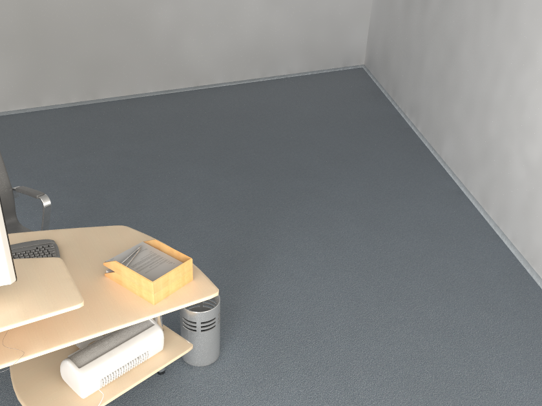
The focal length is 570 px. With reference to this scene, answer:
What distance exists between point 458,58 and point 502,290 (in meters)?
2.36

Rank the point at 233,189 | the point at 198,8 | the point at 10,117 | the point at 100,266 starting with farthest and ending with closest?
the point at 198,8, the point at 10,117, the point at 233,189, the point at 100,266

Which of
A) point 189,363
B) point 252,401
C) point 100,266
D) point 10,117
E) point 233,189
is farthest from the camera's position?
point 10,117

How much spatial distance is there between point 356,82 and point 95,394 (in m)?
6.07

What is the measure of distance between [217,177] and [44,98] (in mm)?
2464

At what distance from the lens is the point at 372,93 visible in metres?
7.28

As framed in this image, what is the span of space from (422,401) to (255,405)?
0.85m

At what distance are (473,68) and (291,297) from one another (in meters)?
2.68

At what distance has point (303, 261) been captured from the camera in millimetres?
3938

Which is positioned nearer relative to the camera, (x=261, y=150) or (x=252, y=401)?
(x=252, y=401)

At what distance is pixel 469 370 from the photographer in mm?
3097

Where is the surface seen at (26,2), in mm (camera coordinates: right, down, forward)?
(-2409, -1982, 5693)

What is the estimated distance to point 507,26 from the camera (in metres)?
4.31

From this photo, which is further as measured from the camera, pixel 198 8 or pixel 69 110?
pixel 198 8

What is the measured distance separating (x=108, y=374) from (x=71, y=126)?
3913 millimetres

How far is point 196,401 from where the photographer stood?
9.26ft

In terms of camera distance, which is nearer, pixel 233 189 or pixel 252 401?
pixel 252 401

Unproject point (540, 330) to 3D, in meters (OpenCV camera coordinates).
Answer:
(1.62, 0.76, 3.42)

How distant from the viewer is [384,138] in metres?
5.98

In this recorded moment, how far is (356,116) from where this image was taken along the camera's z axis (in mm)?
6523

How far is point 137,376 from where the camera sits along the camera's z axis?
2580mm

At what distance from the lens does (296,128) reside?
20.1ft

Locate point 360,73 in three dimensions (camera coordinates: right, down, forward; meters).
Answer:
(1.26, -1.83, 8.08)
